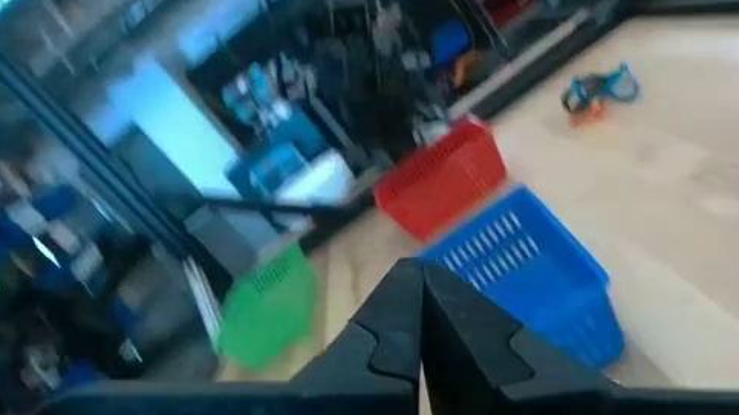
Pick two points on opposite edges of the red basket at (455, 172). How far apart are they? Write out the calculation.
True size ≈ 13.6 cm
Edges: (392, 218), (493, 141)
Apparent size = √((493 − 392)² + (218 − 141)²) = 127 px
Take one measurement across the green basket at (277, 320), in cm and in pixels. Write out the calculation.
True size ≈ 13.6 cm
Edges: (219, 343), (316, 281)
Apparent size = √((316 − 219)² + (343 − 281)²) = 115 px
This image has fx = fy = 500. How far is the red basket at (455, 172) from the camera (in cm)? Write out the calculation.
Depth = focal length × true size ÷ apparent size = 500 × 13.6 ÷ 127 = 53.5 cm
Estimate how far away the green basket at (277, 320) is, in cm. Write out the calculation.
Depth = focal length × true size ÷ apparent size = 500 × 13.6 ÷ 115 = 59.1 cm
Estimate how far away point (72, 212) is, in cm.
385.6
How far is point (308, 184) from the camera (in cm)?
253.2
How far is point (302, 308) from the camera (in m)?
0.57
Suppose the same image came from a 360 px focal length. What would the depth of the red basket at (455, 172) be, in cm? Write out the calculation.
Depth = focal length × true size ÷ apparent size = 360 × 13.6 ÷ 127 = 38.6 cm
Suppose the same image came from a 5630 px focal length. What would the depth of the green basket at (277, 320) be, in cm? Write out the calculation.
Depth = focal length × true size ÷ apparent size = 5630 × 13.6 ÷ 115 = 665.8 cm
